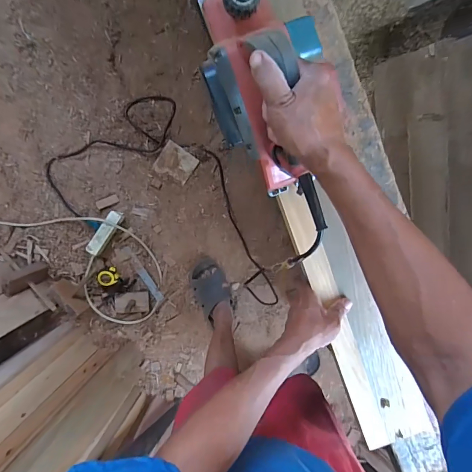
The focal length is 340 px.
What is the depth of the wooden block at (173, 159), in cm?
113.7
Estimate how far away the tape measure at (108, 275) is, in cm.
114.3
